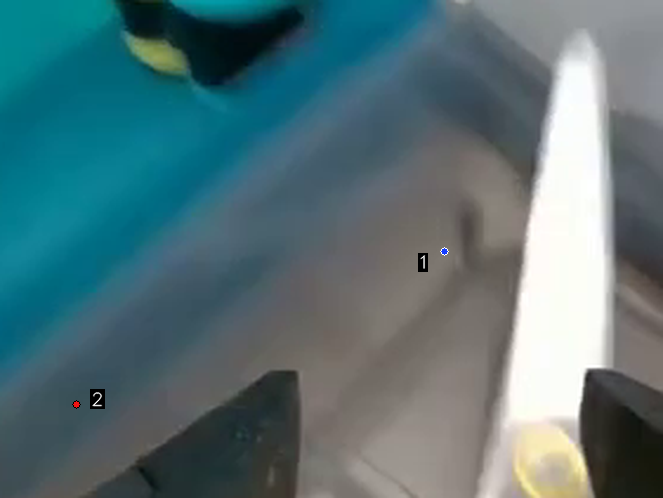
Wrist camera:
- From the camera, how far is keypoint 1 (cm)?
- ~20 cm
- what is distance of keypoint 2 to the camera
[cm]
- ~19 cm
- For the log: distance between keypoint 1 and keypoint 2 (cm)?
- ~10 cm
